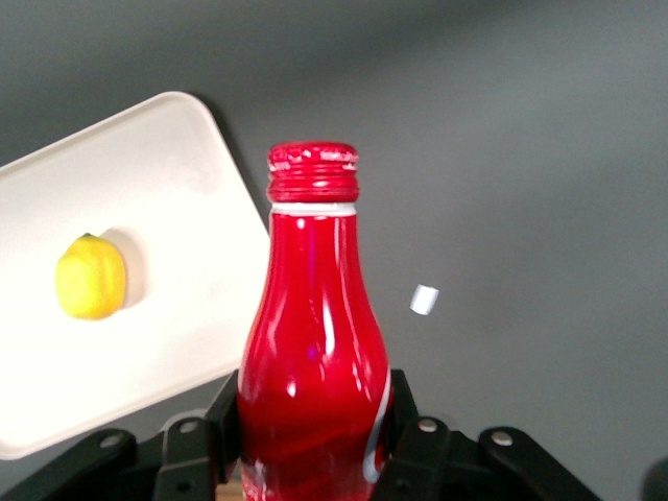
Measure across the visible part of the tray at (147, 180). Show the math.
Actual size ≈ 26.9 cm
Opposite edges: (52, 144), (156, 401)
Size in the image = √((156 − 52)² + (401 − 144)²) = 277 px
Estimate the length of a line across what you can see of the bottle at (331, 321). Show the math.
Actual size ≈ 3.7 cm
Opposite edges: (254, 321), (376, 321)
Size in the image = 376 − 254 = 122 px
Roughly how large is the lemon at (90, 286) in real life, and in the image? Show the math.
Actual size ≈ 7.5 cm
Opposite edges: (90, 234), (90, 318)
Size in the image = 318 − 234 = 84 px
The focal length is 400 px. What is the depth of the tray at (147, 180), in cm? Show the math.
Depth = focal length × actual size / size in the image = 400 × 26.9 / 277 = 38.8 cm
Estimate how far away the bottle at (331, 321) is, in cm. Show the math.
Depth = focal length × actual size / size in the image = 400 × 3.7 / 122 = 12.1 cm
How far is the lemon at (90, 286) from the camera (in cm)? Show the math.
Depth = focal length × actual size / size in the image = 400 × 7.5 / 84 = 35.7 cm
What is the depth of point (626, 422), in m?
0.45
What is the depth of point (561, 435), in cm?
44.8
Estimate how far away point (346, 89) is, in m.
0.36
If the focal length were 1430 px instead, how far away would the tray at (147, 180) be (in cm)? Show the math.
Depth = focal length × actual size / size in the image = 1430 × 26.9 / 277 = 138.9 cm
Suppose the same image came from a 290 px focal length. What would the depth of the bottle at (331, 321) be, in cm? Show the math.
Depth = focal length × actual size / size in the image = 290 × 3.7 / 122 = 8.8 cm
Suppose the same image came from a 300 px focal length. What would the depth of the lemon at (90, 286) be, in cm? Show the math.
Depth = focal length × actual size / size in the image = 300 × 7.5 / 84 = 26.8 cm
